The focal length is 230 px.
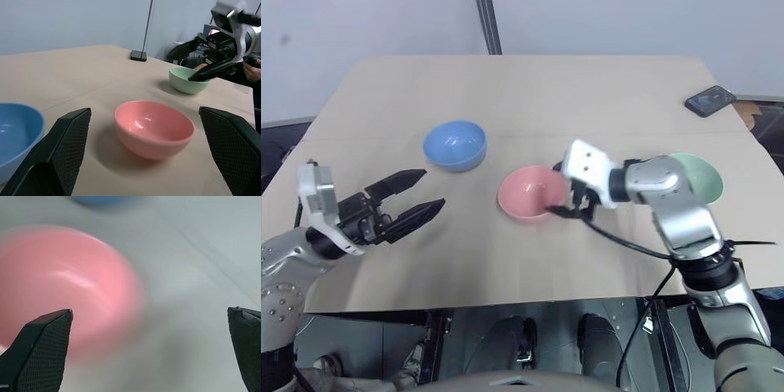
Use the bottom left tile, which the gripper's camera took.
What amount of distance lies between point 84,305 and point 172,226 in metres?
0.19

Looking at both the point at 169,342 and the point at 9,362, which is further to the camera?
the point at 169,342

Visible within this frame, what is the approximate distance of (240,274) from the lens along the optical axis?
12.61 inches

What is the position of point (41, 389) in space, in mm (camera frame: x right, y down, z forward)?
(-27, 29, 69)

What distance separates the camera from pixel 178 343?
23.7cm

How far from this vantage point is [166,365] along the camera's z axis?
22.3 cm

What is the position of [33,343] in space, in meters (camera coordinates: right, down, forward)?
(-0.029, 0.015, 0.068)

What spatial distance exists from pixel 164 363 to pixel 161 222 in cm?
21.5

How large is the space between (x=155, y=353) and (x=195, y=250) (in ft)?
0.56

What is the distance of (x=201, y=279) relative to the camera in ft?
0.98

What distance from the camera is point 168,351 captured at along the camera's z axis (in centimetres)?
23.2

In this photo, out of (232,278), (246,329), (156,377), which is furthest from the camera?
(232,278)

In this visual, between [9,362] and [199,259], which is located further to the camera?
[199,259]

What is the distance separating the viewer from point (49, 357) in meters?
0.08

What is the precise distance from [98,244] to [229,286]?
18.0cm

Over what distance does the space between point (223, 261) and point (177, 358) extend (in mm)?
171

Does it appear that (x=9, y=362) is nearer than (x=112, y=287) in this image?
Yes

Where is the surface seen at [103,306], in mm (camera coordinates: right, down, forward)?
(-29, 14, 248)

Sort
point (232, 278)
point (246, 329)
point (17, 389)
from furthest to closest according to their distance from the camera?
point (232, 278), point (246, 329), point (17, 389)

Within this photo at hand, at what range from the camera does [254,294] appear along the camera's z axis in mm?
305

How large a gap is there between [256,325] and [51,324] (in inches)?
2.79

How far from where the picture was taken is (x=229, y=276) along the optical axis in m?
0.31

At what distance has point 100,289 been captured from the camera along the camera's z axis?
256 millimetres
